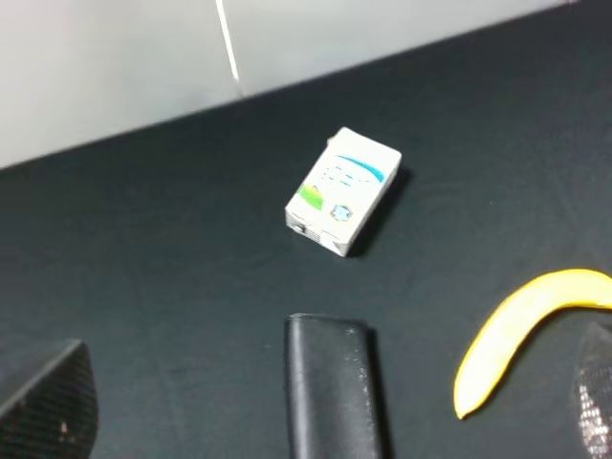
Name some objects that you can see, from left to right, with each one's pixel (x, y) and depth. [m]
small white box: [331, 207], 0.523 m
black leather case: [333, 415], 0.460 m
yellow banana: [483, 365], 0.480 m

